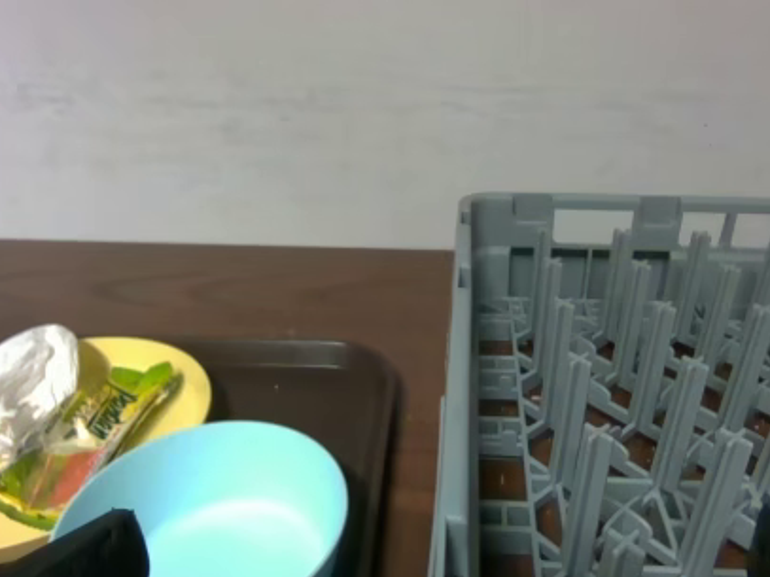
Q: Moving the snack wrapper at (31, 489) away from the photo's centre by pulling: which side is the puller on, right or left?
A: left
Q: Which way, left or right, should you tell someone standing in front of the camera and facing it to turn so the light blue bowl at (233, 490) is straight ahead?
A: right
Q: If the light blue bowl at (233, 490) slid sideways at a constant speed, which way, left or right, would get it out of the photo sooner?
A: left
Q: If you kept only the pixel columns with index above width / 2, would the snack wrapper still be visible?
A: no
